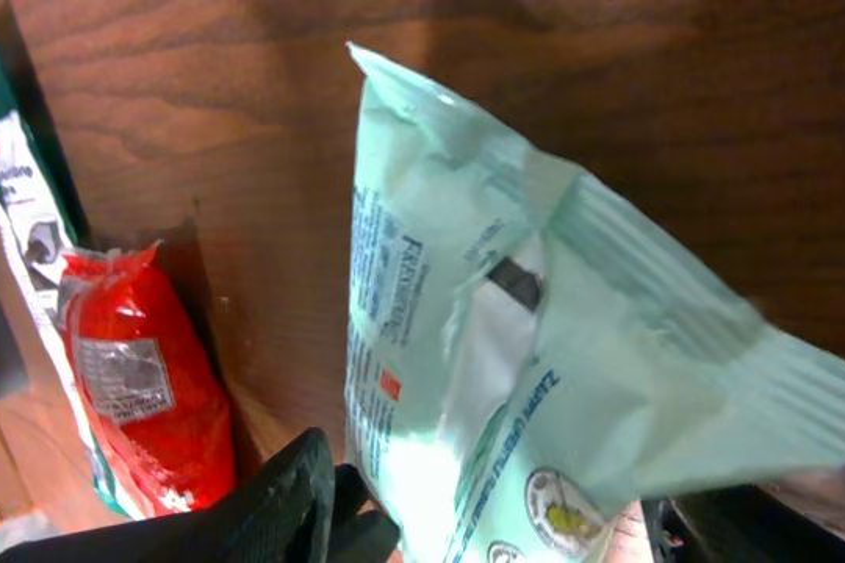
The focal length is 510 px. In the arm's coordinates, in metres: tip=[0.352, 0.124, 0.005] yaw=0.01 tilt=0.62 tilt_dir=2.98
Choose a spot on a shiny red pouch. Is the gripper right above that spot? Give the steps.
Shiny red pouch: pixel (136, 390)
Where the gripper would land: (473, 465)
Offset right in the picture ≈ -0.146 m
Offset up in the picture ≈ -0.034 m (measured parallel to the ground, though from here the point appears above the landing spot)
Picture right, in the arm's axes = (cos(yaw), sin(yaw)) = (cos(0.01), sin(0.01)) = (1.000, 0.010)
Picture up, in the arm's axes = (-sin(yaw), cos(yaw)) = (-0.010, 1.000)
Move = offset right * picture right + offset up * picture up = -0.146 * (1.000, 0.010) + (-0.034) * (-0.010, 1.000) = (-0.146, -0.035) m
Target = tip + move = (0.352, 0.124) + (-0.146, -0.035) = (0.206, 0.089) m
Distance to move = sqrt((-0.146)^2 + (-0.035)^2) = 0.150 m
Lined up (within 0.02 m)? 0.150 >= 0.02, so no
